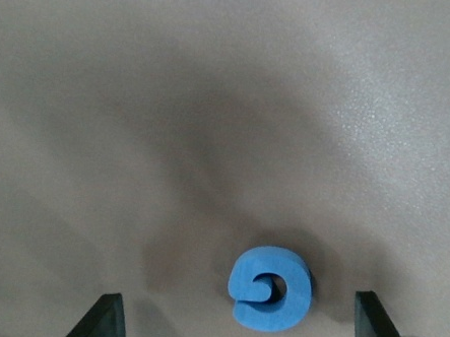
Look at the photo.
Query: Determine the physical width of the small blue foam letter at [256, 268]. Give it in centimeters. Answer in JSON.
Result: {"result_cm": 3.0}
